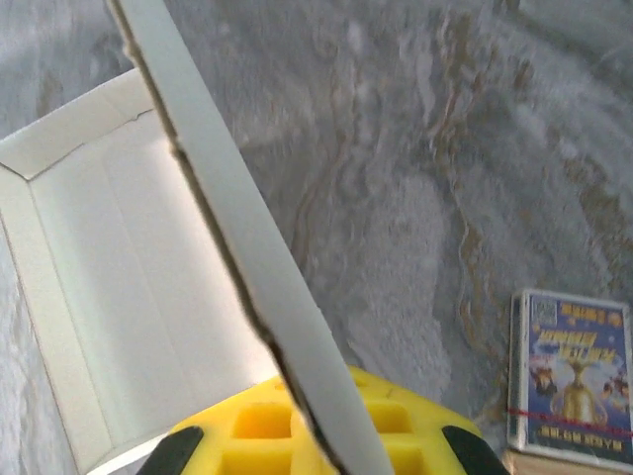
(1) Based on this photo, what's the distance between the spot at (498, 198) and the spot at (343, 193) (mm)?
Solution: 108 mm
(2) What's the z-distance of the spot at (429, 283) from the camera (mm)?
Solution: 252 mm
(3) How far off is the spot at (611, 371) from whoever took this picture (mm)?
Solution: 212 mm
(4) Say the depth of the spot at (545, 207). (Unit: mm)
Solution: 264 mm
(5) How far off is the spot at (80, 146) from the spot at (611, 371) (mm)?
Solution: 350 mm
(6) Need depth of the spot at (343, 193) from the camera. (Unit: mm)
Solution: 276 mm
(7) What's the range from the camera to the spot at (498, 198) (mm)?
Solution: 268 mm
